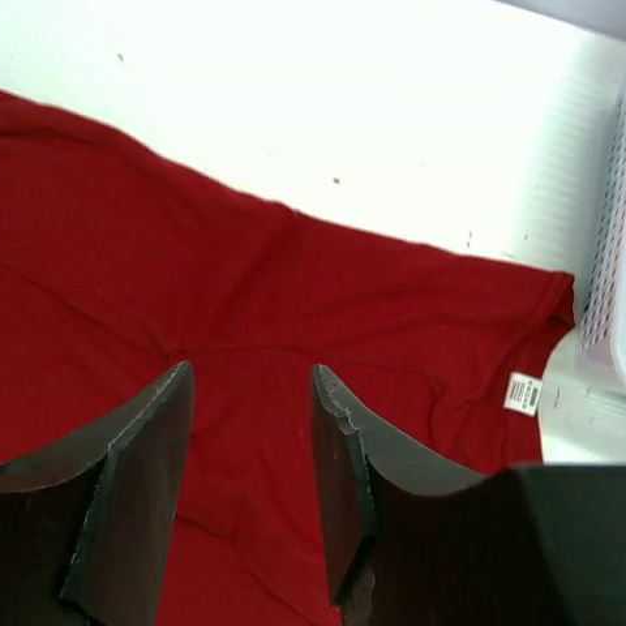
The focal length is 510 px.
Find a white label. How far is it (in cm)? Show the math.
Pixel: (523, 391)
Edges: (518, 411), (528, 376)
Size in the image = sqrt((528 - 518)**2 + (411 - 376)**2) = 36 px
Actual size ~ 2.7 cm
Distance from the camera = focal length * actual size / size in the image = 510 * 2.7 / 36 = 38.2 cm
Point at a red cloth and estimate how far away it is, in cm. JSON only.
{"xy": [51, 235], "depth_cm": 37.9}
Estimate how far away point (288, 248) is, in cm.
38.3
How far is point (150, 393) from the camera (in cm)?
12.1
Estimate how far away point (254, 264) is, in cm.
37.8
